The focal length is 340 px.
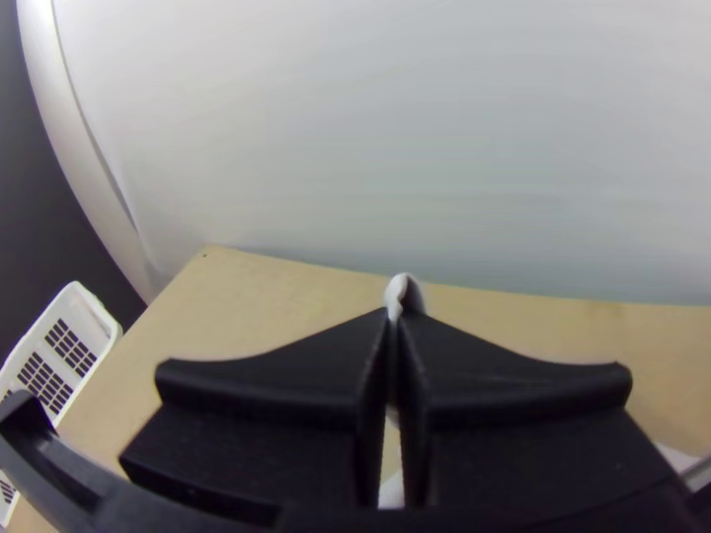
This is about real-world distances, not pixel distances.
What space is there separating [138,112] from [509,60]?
53.6 centimetres

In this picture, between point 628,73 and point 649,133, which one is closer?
point 628,73

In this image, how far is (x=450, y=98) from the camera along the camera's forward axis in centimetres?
24.9

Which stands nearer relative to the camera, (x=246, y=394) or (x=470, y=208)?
(x=246, y=394)

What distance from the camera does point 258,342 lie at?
365 millimetres

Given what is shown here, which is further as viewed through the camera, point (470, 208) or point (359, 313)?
point (359, 313)

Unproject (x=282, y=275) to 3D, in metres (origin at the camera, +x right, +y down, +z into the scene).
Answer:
(-0.096, 0.014, 0.445)

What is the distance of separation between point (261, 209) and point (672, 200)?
48.5 centimetres

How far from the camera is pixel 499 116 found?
242 millimetres

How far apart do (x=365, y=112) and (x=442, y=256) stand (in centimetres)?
17.6

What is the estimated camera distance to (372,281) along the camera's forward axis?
0.39m

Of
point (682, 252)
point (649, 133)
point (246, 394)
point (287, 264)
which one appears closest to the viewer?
point (246, 394)

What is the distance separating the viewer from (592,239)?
27.3cm

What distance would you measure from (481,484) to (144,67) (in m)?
0.56

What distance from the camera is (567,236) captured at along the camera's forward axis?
28.4 centimetres

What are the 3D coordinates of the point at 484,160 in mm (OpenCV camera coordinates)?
(114, -93, 275)

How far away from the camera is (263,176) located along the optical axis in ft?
1.32

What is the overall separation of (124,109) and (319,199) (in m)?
0.41

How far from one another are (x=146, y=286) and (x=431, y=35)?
1286 mm

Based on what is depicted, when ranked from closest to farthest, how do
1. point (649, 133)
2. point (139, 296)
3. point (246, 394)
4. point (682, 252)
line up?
point (246, 394)
point (649, 133)
point (682, 252)
point (139, 296)

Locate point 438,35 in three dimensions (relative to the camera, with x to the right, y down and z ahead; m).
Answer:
(0.062, -0.181, 0.215)

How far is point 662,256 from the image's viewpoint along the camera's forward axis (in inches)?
9.55

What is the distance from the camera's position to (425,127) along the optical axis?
27.8 centimetres
